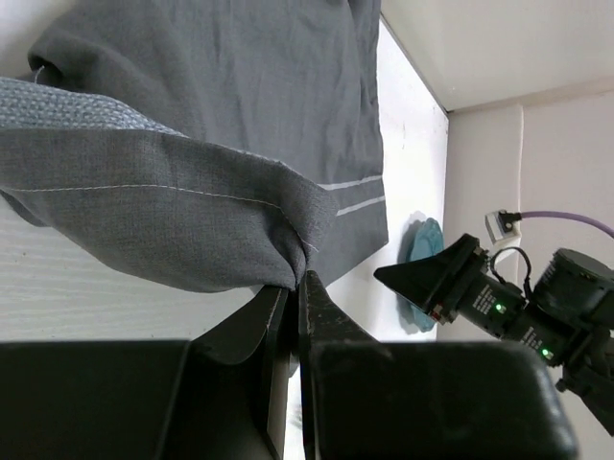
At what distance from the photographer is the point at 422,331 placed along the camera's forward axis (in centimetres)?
67.5

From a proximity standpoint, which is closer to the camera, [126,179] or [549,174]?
[126,179]

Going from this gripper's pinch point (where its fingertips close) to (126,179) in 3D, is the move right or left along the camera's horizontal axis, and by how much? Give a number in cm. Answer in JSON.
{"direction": "left", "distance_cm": 5.8}

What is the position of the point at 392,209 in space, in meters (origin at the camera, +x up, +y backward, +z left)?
(0.040, -0.574, -0.127)

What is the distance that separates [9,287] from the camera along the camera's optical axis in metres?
0.177

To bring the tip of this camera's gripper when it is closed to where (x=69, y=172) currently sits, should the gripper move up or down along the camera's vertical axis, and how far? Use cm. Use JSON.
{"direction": "up", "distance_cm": 3.7}

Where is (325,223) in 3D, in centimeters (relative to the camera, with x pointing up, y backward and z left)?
(0.5, -14.6, -0.6)

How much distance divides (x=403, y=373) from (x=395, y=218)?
22.32 inches

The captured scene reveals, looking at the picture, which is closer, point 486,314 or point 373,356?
point 373,356

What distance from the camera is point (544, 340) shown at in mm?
382

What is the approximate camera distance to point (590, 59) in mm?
670

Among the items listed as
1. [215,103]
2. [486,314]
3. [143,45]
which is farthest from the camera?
[486,314]

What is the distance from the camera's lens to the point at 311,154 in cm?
38.4

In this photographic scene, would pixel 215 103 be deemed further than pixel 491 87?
No

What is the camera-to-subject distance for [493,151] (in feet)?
2.781

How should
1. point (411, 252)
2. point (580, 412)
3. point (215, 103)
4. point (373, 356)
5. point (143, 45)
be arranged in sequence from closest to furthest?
1. point (373, 356)
2. point (143, 45)
3. point (215, 103)
4. point (411, 252)
5. point (580, 412)

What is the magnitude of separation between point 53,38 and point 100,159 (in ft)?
0.338

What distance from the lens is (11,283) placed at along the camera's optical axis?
0.585ft

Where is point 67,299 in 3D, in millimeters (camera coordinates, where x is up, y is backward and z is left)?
(-34, -199, 129)

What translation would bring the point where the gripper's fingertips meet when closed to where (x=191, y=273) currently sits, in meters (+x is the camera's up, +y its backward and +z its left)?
(0.002, 0.009, 0.038)

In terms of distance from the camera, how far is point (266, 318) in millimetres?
93

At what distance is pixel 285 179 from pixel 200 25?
0.589 ft

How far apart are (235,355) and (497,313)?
1.332ft

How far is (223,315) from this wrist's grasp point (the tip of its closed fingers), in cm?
16.2

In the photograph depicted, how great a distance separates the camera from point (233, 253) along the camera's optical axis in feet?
0.440

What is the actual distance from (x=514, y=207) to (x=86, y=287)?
83.2 cm

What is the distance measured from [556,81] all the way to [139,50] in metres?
0.823
